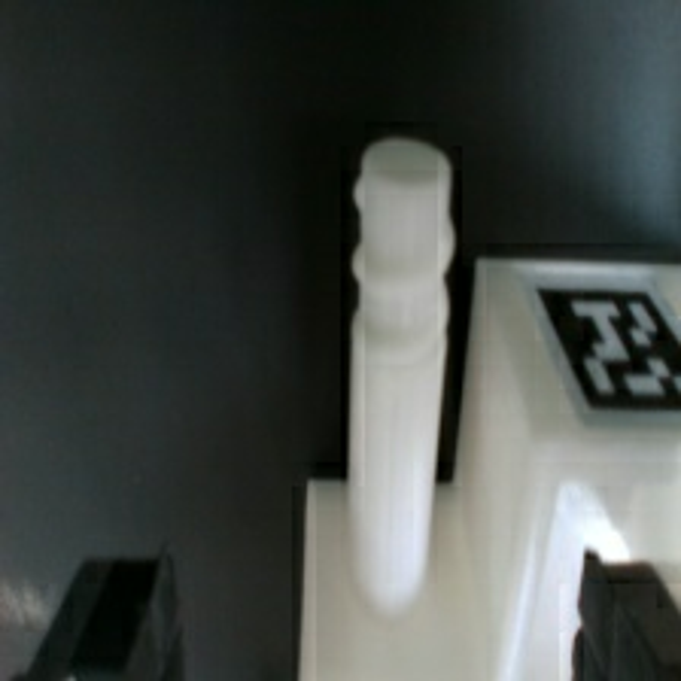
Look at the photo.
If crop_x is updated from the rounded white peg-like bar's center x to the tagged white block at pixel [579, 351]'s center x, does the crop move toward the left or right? Right.
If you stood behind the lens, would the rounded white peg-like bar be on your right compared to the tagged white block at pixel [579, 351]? No.
